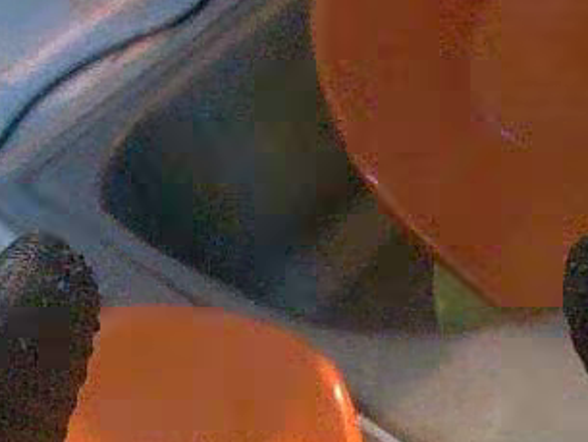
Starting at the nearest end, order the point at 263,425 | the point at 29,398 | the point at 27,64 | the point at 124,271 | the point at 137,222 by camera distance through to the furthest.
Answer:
1. the point at 29,398
2. the point at 263,425
3. the point at 124,271
4. the point at 137,222
5. the point at 27,64

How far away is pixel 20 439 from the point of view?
0.08 metres

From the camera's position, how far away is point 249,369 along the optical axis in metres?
0.18

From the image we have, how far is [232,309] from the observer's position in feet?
0.80

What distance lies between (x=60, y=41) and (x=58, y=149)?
0.323 ft

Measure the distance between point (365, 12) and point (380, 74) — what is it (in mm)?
28

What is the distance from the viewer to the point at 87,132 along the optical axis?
452 mm

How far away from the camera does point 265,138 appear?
0.49 metres

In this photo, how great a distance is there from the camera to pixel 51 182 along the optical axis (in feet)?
1.38

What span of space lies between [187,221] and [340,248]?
126mm

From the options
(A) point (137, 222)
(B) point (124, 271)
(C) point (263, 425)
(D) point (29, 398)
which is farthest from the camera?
(A) point (137, 222)

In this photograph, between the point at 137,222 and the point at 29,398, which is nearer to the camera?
the point at 29,398

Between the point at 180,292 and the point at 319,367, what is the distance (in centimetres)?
11.8

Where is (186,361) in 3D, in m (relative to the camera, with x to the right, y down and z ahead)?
(-0.029, 0.037, 0.204)

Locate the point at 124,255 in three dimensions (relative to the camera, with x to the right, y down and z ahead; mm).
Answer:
(-70, 14, 318)

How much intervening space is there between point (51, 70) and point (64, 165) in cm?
10.8

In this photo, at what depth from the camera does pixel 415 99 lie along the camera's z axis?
0.34 meters

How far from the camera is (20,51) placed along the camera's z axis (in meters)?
0.50

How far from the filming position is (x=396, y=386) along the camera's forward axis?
18.2cm

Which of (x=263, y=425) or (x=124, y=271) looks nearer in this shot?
(x=263, y=425)

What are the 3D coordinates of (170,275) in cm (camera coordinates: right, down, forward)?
(-4.6, 2.0, 28.7)

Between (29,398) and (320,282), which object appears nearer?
(29,398)

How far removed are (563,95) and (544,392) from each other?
19.3 cm
